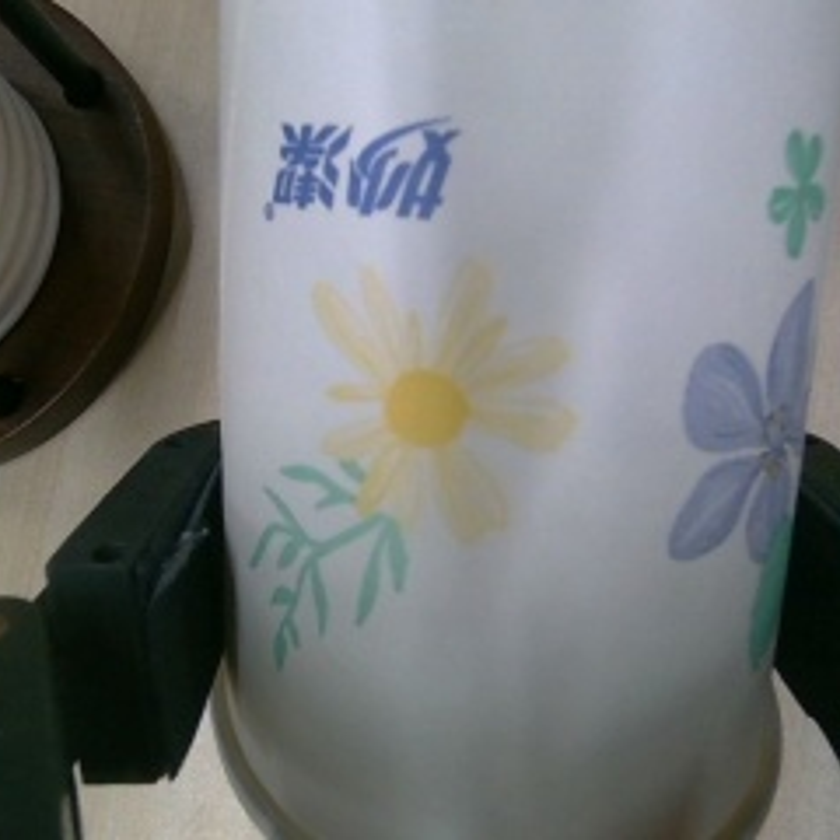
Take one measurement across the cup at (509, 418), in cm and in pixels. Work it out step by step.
True size ≈ 4.7 cm
Endpoints: (223, 417), (804, 421)
Apparent size = √((804 − 223)² + (421 − 417)²) = 581 px
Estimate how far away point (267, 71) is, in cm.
5.1
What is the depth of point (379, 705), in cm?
5.8
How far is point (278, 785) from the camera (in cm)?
7.0
